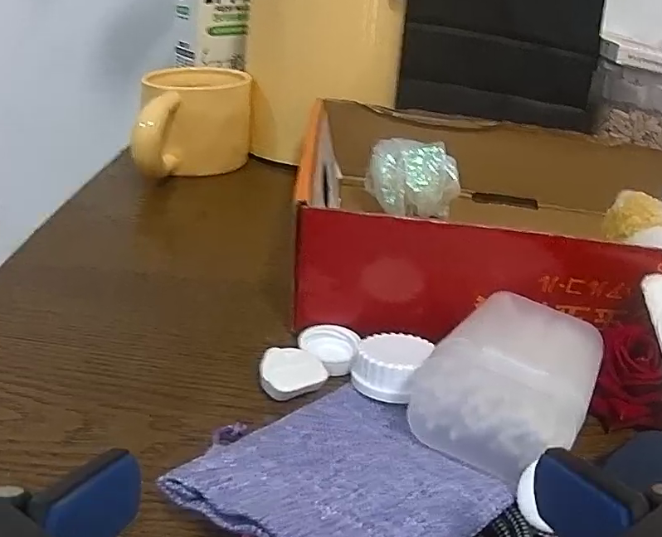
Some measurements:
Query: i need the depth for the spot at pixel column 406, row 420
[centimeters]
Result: 23.8 centimeters.
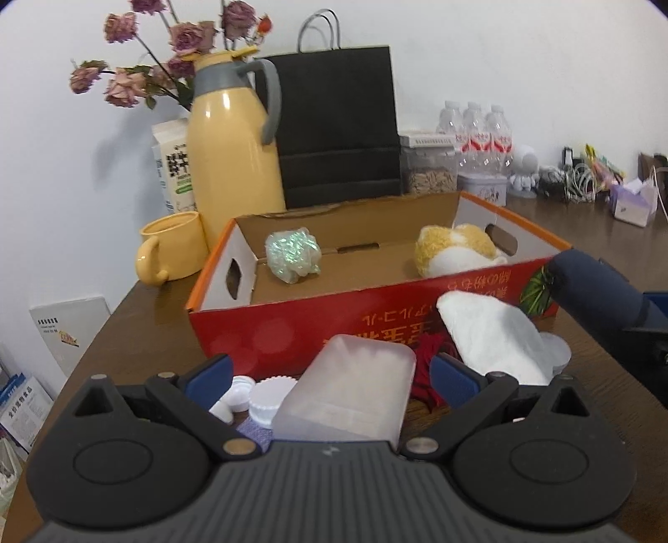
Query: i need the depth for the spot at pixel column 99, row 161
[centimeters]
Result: 57.5 centimeters.
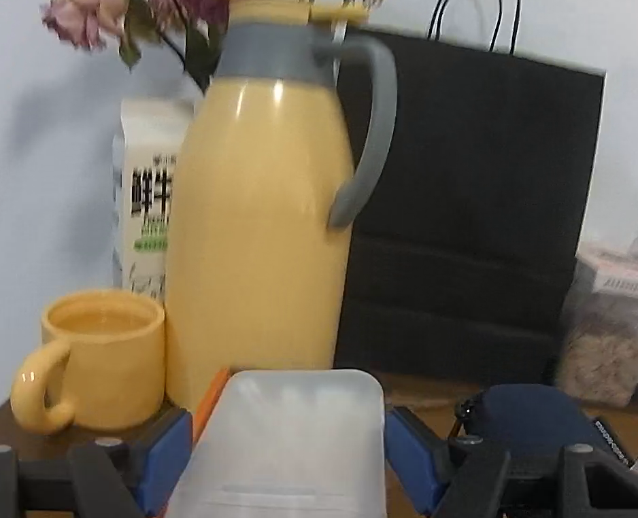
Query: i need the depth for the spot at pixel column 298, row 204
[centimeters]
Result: 33.2 centimeters.
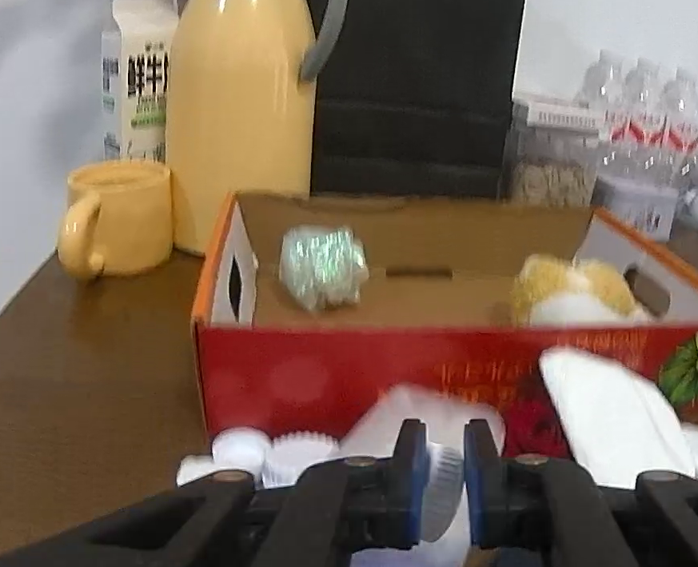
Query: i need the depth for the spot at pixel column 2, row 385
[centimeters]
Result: 33.3 centimeters.
